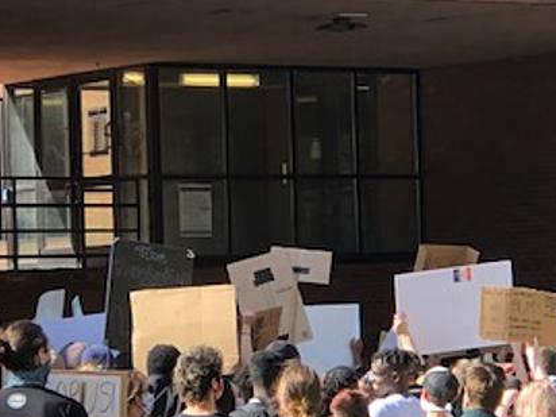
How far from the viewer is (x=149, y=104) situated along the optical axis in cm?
2763

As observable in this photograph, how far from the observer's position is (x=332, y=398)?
10199 mm

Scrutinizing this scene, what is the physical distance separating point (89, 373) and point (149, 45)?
15.2 m

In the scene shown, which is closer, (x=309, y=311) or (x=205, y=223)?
(x=309, y=311)

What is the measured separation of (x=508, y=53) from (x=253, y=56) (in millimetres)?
3316

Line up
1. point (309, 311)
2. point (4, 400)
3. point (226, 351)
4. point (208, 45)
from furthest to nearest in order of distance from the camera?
point (208, 45) > point (309, 311) > point (226, 351) > point (4, 400)

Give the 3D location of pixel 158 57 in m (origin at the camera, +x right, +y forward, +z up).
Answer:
(-1.49, 26.93, 1.89)

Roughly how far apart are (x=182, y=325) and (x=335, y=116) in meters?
15.9

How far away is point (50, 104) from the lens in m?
29.3

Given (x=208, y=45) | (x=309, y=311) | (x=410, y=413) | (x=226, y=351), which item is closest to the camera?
(x=410, y=413)

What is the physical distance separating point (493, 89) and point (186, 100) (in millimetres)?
4259

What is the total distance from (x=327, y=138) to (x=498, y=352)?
13237mm

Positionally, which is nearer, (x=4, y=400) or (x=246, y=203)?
(x=4, y=400)

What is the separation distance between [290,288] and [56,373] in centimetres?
615

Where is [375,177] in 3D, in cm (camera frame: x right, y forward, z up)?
(134, 2966, 43)

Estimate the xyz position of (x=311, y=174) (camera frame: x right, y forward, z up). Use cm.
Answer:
(44, 2901, 45)

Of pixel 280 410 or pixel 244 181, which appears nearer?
pixel 280 410

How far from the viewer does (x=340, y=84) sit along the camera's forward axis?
2935 centimetres

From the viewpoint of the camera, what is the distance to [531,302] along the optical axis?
15288 mm

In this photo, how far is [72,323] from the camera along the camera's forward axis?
15288 mm

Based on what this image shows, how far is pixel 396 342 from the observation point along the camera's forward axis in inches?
629

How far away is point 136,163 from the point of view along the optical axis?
1094 inches

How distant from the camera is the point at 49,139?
2920cm
